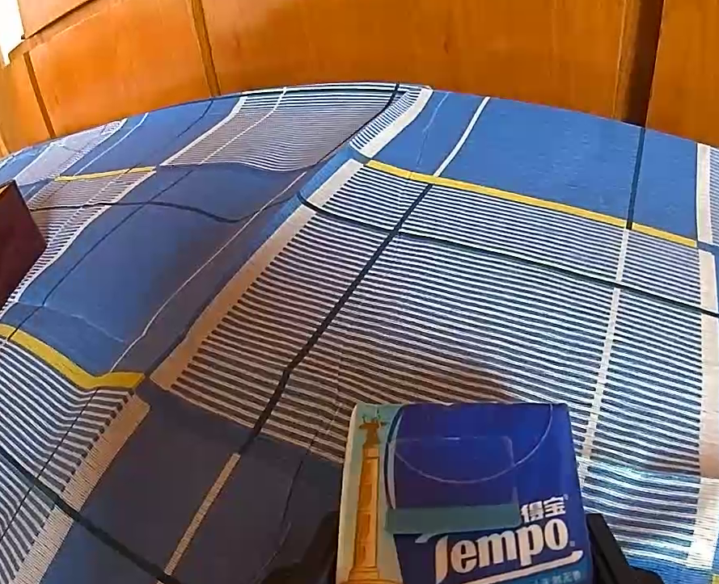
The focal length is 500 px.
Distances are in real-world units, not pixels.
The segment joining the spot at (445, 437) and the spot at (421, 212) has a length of 13.4 cm.
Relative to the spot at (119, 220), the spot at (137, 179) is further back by 4.6 cm.
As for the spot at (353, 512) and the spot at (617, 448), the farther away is the spot at (617, 448).
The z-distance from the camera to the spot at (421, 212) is 21.9 cm.
